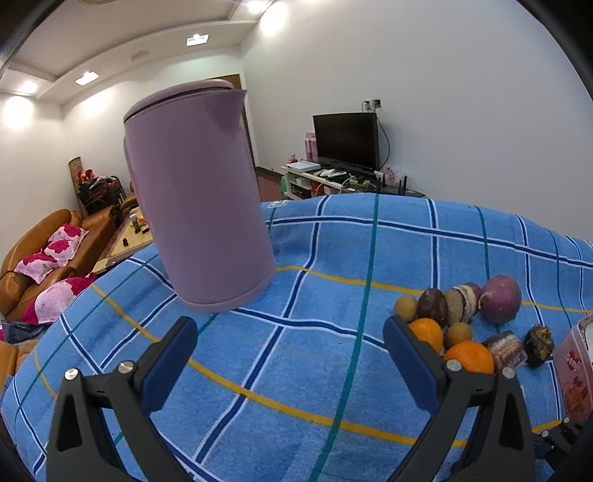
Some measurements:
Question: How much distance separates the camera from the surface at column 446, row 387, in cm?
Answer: Roughly 6 centimetres.

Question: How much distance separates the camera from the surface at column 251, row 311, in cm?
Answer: Roughly 23 centimetres.

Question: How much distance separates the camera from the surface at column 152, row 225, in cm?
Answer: Roughly 20 centimetres.

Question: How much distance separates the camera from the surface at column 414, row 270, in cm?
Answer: Roughly 23 centimetres.

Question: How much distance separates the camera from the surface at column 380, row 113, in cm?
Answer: Roughly 136 centimetres.

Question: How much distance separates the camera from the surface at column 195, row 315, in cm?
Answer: Roughly 23 centimetres.

